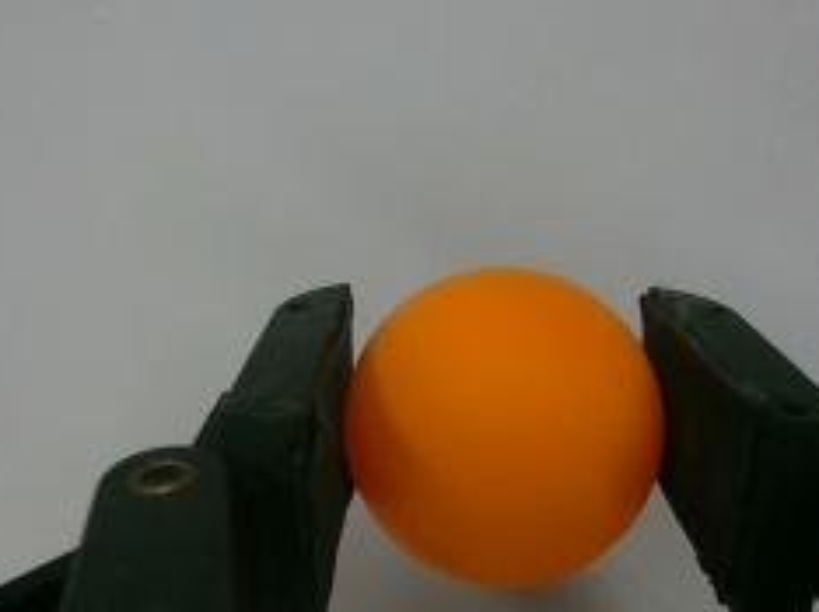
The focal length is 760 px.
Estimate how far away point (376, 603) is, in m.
0.130
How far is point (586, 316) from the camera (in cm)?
8.3
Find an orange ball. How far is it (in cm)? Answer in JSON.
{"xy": [502, 403], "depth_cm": 7.6}
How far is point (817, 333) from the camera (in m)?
0.154
